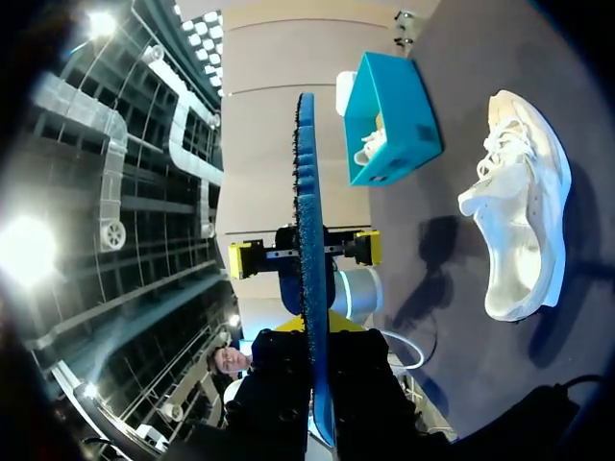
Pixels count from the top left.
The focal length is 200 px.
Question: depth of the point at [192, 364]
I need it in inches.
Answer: Estimated at 199.6 in.

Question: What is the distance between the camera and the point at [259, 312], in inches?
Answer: It's 78.3 in away.

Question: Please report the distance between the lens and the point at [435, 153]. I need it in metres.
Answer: I'd say 0.371 m.

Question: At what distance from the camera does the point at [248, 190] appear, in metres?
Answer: Maybe 1.732 m.

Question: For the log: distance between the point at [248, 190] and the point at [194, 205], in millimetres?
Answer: approx 5669 mm

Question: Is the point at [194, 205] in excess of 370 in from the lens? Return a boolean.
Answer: false

